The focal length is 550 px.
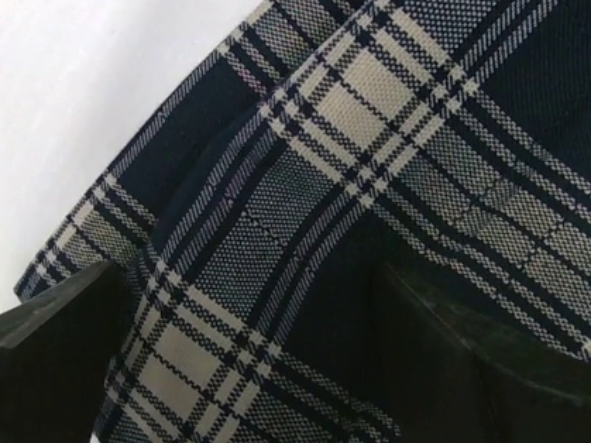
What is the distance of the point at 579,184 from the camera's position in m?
0.14

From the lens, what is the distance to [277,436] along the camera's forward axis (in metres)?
0.14

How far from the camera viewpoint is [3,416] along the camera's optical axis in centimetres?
8.4

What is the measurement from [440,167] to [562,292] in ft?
0.14

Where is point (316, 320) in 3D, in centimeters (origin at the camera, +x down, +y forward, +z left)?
(2.4, 13.6, -0.5)

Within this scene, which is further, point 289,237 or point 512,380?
point 289,237

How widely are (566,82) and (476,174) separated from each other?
2.9 cm

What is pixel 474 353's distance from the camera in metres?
0.09

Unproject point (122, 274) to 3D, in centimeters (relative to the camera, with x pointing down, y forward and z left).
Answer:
(1.4, 14.6, 4.7)

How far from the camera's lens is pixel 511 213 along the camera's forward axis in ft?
0.45

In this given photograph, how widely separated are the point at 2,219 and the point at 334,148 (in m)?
0.10

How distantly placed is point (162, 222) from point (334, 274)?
0.149 ft

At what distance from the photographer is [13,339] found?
90mm

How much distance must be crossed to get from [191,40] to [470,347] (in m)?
0.10

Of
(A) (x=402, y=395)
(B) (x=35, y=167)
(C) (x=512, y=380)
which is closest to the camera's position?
(C) (x=512, y=380)

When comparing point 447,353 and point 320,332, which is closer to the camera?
point 447,353

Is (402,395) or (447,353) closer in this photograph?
(447,353)

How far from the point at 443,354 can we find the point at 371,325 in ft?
0.15

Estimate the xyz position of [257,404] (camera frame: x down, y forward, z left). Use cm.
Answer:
(4.5, 13.7, 1.0)

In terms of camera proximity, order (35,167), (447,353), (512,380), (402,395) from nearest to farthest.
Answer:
1. (512,380)
2. (447,353)
3. (402,395)
4. (35,167)

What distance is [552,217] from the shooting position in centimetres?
13.7

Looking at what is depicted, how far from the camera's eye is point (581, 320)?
0.14 meters

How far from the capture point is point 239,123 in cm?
13.7
